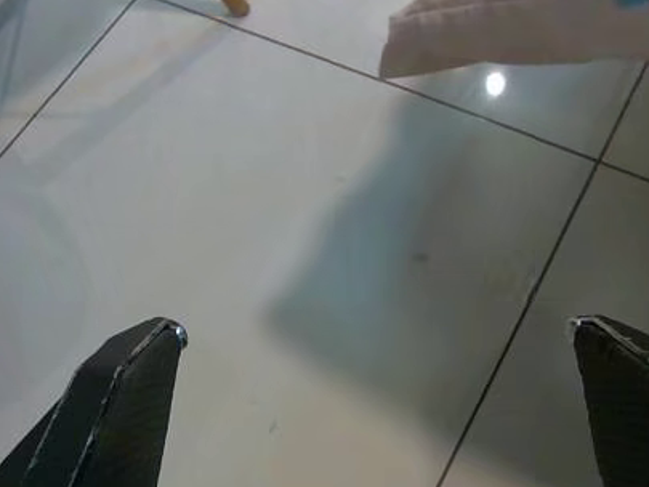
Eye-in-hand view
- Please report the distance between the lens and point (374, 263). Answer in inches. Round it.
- The z-distance from the camera to point (374, 263) is 26 inches.
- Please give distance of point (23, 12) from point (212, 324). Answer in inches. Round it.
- Point (23, 12) and point (212, 324) sit about 21 inches from each other.
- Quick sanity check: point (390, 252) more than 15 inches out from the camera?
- Yes
